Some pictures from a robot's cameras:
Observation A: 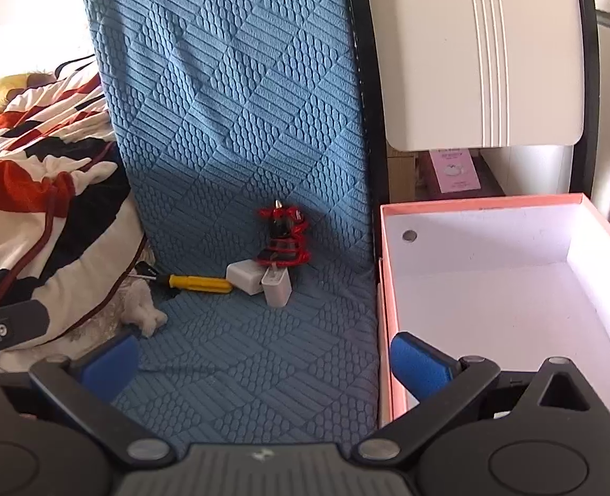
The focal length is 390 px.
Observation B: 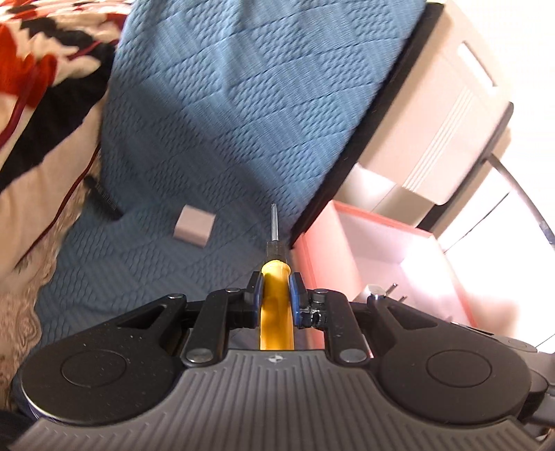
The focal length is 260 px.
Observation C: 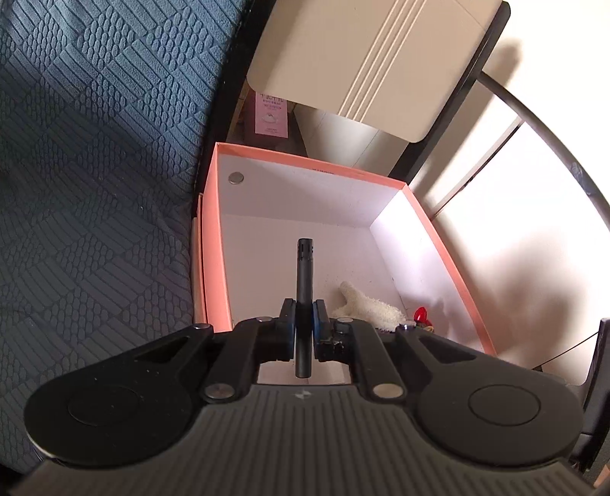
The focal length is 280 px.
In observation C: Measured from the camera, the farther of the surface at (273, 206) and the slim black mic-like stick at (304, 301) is the surface at (273, 206).
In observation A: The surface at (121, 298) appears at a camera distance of 54 centimeters.
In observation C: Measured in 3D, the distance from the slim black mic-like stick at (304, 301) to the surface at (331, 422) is 8 centimeters.
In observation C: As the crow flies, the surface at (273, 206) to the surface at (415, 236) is 22 centimeters.
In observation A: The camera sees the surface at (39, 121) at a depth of 89 centimeters.
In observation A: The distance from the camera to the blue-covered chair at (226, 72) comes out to 46 centimeters.
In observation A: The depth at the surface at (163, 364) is 46 centimeters.
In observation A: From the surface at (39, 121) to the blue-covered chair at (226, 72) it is 79 centimeters.
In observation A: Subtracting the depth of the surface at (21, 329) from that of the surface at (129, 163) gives 39 centimeters.
